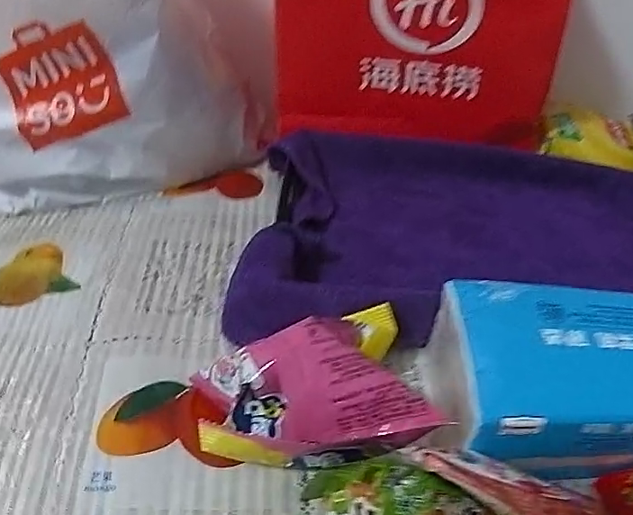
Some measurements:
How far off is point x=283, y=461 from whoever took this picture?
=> About 0.223 metres.
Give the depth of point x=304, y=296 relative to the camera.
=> About 0.287 metres.
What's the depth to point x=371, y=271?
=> About 0.355 metres.
